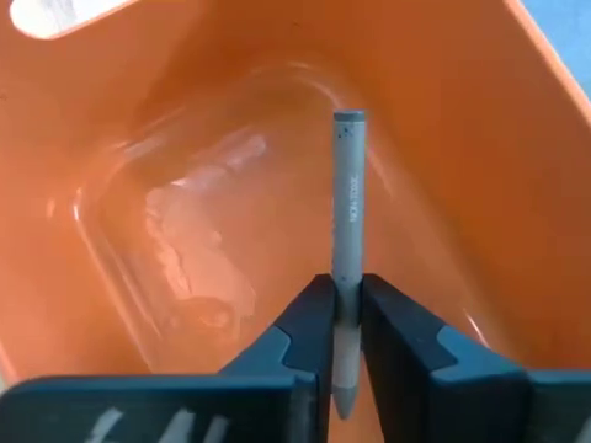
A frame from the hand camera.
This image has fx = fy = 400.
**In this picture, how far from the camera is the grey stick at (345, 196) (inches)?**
3.8in

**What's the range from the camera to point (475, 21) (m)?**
0.089m

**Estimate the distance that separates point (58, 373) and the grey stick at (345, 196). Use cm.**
8.8cm

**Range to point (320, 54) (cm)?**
15.2cm

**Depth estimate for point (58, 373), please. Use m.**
0.107m

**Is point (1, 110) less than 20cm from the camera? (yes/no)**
yes

